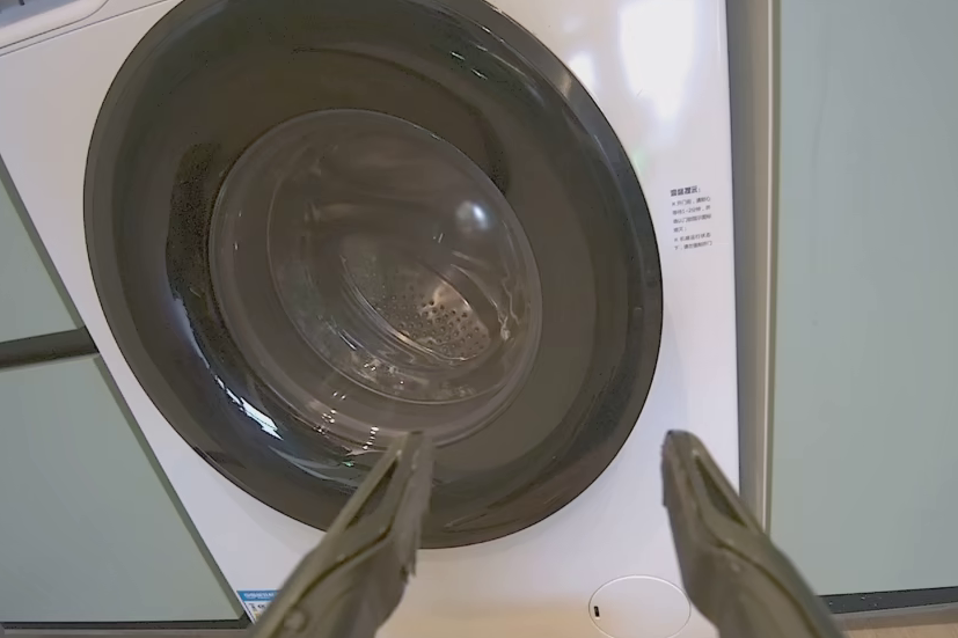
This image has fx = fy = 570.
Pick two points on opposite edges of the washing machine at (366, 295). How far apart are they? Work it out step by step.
Actual size ≈ 61.2 cm
Endpoints: (71, 295), (733, 295)
Apparent size = 733 - 71 = 662 px
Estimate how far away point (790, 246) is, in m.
0.471
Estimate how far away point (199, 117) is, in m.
0.438
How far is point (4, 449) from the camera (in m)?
0.648
